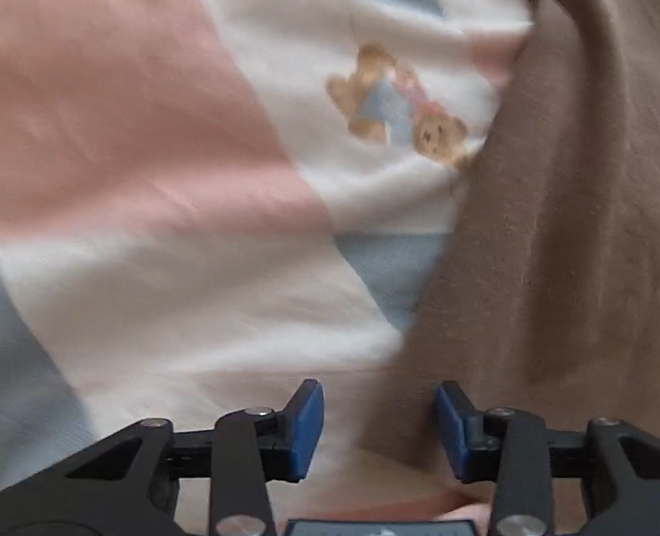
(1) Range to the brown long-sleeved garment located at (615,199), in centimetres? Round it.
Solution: ~23 cm
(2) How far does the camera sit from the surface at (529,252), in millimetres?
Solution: ~212 mm
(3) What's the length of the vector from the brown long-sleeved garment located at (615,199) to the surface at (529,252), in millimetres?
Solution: ~74 mm
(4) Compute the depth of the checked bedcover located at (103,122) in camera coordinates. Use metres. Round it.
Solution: ~0.17 m
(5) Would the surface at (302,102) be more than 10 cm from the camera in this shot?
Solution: yes
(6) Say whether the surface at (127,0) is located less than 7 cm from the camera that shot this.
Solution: no
